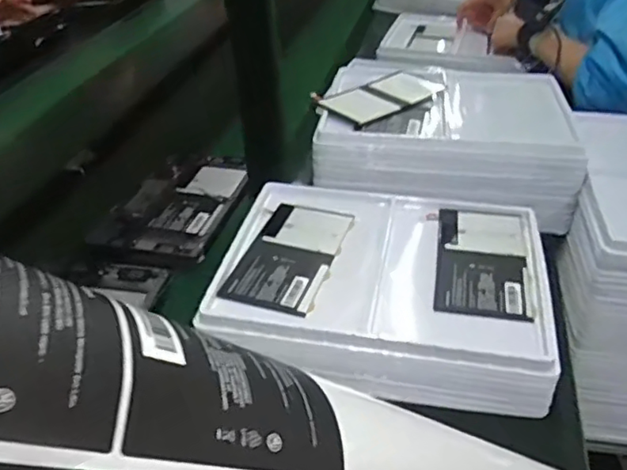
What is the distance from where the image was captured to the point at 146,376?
17.5cm

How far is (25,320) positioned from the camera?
0.527 feet

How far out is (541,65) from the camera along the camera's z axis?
1.079 m

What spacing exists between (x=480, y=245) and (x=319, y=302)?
191mm

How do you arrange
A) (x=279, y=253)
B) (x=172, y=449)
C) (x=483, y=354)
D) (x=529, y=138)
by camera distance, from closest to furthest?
(x=172, y=449)
(x=483, y=354)
(x=279, y=253)
(x=529, y=138)

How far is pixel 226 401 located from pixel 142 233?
23.52 inches

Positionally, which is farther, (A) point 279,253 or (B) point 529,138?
(B) point 529,138

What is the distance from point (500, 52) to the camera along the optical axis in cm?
116.1

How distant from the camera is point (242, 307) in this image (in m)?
0.562

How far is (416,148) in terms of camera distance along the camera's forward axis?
2.364 feet

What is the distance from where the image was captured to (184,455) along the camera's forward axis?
0.170 m

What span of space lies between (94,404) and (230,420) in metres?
0.043

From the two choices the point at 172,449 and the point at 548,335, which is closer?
the point at 172,449

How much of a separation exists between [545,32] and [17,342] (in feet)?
3.458

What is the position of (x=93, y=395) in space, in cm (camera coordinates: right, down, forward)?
(-6.0, 4.3, 16.1)

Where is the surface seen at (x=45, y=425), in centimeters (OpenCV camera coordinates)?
(-6.8, 4.8, 15.0)

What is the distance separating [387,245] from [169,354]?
0.462 metres

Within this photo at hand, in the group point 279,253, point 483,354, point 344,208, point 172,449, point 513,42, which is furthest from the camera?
point 513,42

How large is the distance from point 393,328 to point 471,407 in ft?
0.335

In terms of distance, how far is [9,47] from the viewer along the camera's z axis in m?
1.307

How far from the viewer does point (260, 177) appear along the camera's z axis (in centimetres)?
78.0

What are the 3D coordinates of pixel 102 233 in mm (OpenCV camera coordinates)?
(-264, -2, 743)
